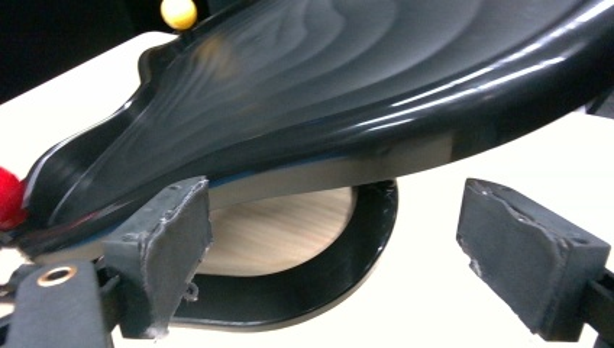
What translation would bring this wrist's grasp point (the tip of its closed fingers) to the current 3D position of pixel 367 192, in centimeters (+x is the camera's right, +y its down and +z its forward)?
(5.0, 1.1, 19.5)

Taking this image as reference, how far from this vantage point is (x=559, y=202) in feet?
0.992

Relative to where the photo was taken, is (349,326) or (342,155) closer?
(342,155)

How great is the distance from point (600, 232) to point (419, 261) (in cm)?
16.9

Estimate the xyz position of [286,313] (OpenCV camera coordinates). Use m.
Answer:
(-0.015, 0.102, 0.229)

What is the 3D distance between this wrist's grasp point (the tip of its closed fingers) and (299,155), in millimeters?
19

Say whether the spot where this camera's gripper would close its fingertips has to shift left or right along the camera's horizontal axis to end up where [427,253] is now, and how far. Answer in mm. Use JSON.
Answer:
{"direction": "right", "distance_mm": 96}

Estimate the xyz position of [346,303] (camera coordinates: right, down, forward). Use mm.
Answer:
(31, 100, 242)

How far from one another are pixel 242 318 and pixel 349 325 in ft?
0.258

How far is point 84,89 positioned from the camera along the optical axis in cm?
47.8

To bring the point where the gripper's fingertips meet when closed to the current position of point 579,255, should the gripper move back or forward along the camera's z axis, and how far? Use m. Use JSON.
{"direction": "back", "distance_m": 0.054}

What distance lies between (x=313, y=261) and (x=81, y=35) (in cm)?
129.5

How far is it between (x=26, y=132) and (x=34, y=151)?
0.161ft

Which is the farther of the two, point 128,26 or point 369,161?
point 128,26

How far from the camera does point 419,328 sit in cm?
22.9

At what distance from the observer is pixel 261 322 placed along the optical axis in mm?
225

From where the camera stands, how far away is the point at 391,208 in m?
0.289

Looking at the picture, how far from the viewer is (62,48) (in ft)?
3.495

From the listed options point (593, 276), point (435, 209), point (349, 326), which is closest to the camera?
point (593, 276)

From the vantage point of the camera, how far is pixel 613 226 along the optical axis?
28.2 cm

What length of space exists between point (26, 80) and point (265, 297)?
3.985ft

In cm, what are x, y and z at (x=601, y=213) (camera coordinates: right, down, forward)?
(27.6, 3.8, 29.2)

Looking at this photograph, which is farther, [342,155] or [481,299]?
[481,299]

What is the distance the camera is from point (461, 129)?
103 mm

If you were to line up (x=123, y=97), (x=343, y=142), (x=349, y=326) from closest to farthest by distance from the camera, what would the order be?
(x=343, y=142), (x=349, y=326), (x=123, y=97)

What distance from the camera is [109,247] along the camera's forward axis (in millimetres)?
61

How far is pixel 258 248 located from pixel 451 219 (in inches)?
7.08
